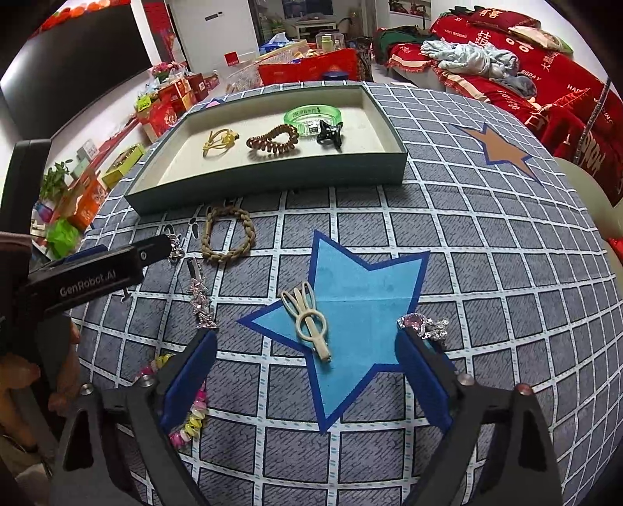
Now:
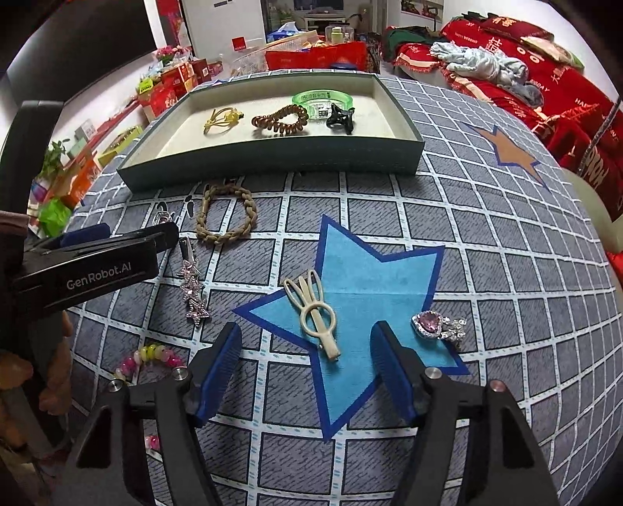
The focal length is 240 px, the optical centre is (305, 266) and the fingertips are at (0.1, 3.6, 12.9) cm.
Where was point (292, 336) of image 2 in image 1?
[290, 341]
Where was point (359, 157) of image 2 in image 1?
[347, 173]
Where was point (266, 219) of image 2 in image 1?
[263, 237]
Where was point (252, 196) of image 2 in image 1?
[250, 217]
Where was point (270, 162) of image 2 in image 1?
[266, 184]
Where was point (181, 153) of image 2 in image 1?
[183, 179]
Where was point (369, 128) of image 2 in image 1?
[358, 141]
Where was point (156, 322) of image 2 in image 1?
[170, 334]
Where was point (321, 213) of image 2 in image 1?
[312, 229]
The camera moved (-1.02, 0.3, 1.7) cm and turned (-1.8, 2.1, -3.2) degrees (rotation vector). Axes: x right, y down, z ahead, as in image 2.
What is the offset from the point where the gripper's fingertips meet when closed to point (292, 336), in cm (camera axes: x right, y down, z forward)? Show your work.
Match in image 1: (290, 341)
Lens distortion: small
Without the rotation = (290, 341) rotated by (1.8, -2.1, 3.2) degrees = (277, 332)
Disparity in x = 277 - 292 = -15 px
Pixels from centre = 277 - 305 = -28 px
Depth = (focal length · move right - pixels from centre · move ahead) / disparity = (240 · (-1.02) - (-28) · 1.7) / (-15) = (-244.8 - (-47.6)) / (-15) = -197.2 / (-15) = 13.1 cm
Right of the camera ≈ -0.7 cm
Down from the camera ≈ 4.0 cm
From the fingertips = (right, down, depth) - fingertips = (-0.7, 4.0, 13.1) - (0.1, 3.6, 12.9) = (-0.8, 0.4, 0.2) cm
Between the fingers? yes
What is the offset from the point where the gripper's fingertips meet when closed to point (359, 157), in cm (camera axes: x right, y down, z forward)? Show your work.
Match in image 1: (347, 173)
Lens distortion: too large to triangulate
Depth by eye ≈ 17.3 cm
Right of the camera ≈ 4.3 cm
Down from the camera ≈ -8.6 cm
From the fingertips = (right, down, depth) - fingertips = (4.3, -8.6, 17.3) - (0.1, 3.6, 12.9) = (4.2, -12.2, 4.4) cm
Between the fingers? no
